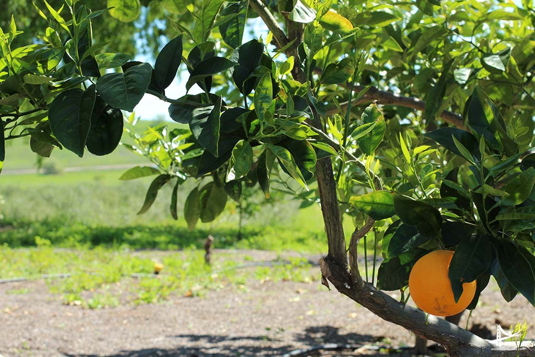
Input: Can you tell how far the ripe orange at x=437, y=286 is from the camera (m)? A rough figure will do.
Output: about 0.96m
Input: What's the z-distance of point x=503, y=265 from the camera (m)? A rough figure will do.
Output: about 0.92m
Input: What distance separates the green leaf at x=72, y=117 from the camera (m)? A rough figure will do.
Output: about 0.88m
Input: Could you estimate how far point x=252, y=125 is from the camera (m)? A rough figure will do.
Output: about 0.93m
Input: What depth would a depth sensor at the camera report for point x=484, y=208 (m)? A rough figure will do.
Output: about 0.92m
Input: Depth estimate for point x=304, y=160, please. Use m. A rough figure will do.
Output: about 0.91m
